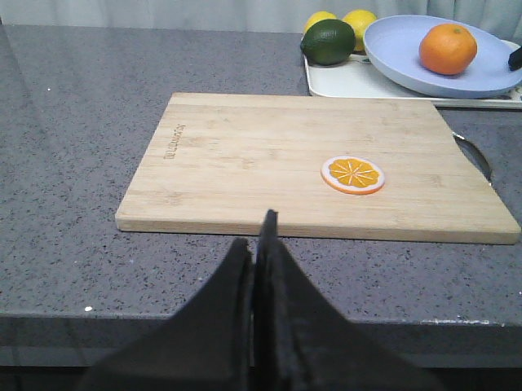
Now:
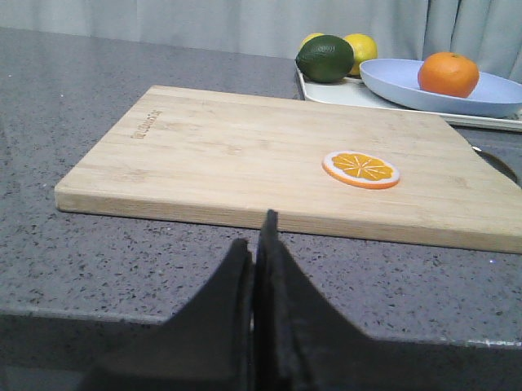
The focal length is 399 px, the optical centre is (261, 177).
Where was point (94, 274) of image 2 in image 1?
[154, 284]
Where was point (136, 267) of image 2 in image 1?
[183, 276]
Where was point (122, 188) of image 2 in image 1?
[165, 212]
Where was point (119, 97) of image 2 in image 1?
[145, 105]
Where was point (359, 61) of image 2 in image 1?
[361, 37]
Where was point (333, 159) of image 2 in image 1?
[329, 167]
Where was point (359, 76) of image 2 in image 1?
[363, 52]
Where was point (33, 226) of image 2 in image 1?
[104, 247]
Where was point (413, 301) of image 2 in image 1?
[385, 291]
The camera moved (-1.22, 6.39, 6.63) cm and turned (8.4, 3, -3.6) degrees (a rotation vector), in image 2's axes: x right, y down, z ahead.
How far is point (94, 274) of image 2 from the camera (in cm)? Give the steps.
In image 1: (154, 284)
Lens distortion: small
Without the rotation = (154, 284) rotated by (-8.4, -3, 3.6) degrees = (116, 344)
Shift in y = 344 - 274 = 70 px
Pixels from centre = 344 - 177 = 167 px
Depth = (focal length * move down - pixels from centre * move ahead) / shift = (399 * 6.39 - 167 * 6.63) / 70 = (2549.61 - 1107.21) / 70 = 1442.4 / 70 = 20.6 cm
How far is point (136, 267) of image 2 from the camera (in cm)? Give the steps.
In image 1: (183, 276)
Lens distortion: small
Without the rotation = (183, 276) rotated by (-8.4, -3, 3.6) degrees = (148, 336)
Shift in y = 336 - 267 = 69 px
Pixels from centre = 336 - 177 = 159 px
Depth = (focal length * move down - pixels from centre * move ahead) / shift = (399 * 6.39 - 159 * 6.63) / 69 = (2549.61 - 1054.17) / 69 = 1495.44 / 69 = 21.7 cm
